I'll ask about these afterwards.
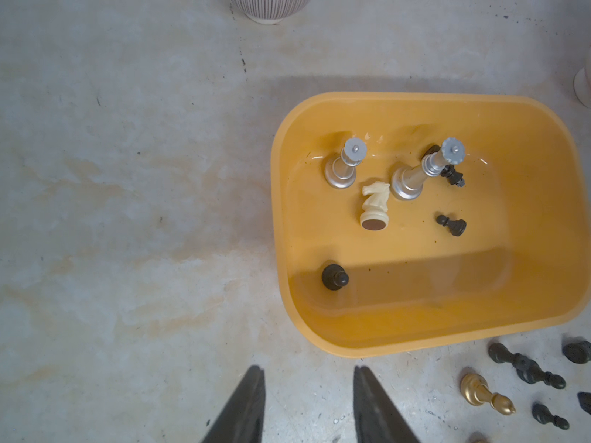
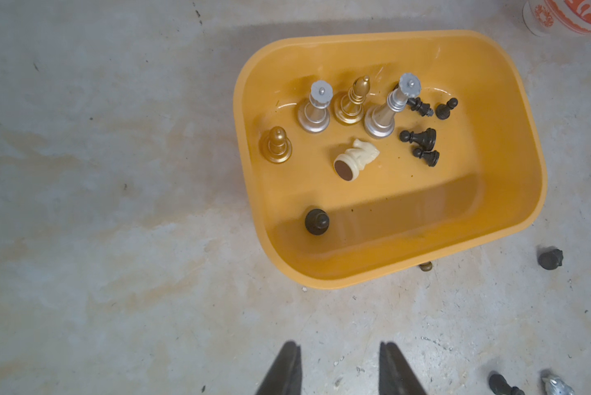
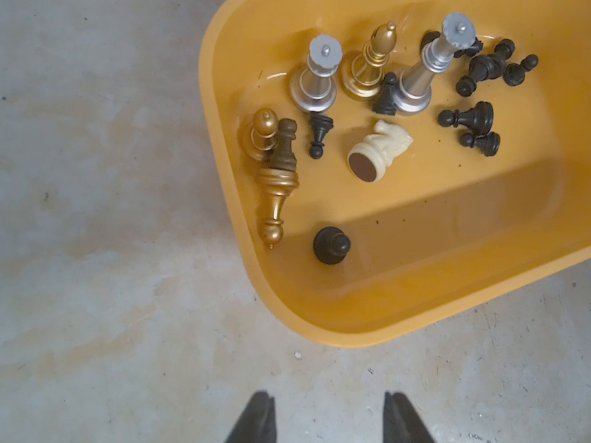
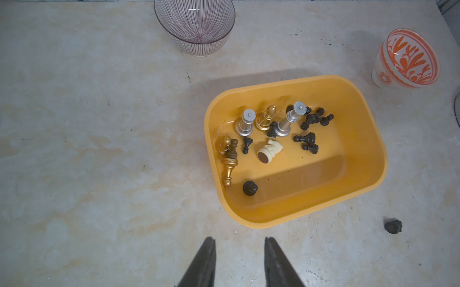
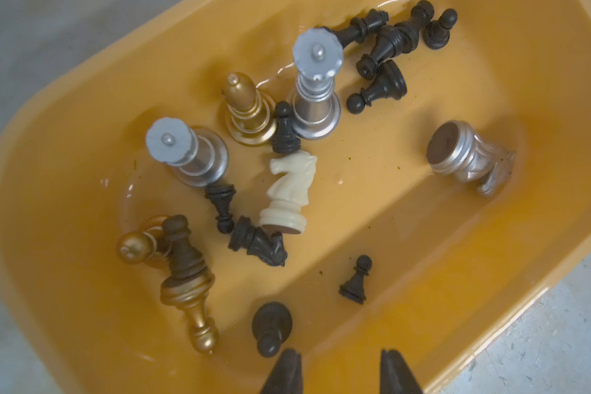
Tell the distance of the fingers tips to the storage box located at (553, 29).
16.3 centimeters

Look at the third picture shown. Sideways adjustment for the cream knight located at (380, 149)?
3.8 centimeters right

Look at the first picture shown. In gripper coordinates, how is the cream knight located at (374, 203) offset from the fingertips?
6.4 centimeters right, 1.1 centimeters up and 14.0 centimeters forward

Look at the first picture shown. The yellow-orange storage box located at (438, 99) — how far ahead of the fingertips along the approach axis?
13.8 centimeters

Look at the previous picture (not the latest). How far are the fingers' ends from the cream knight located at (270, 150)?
16.9 centimeters

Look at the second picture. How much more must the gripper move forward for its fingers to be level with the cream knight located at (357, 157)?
16.8 centimeters

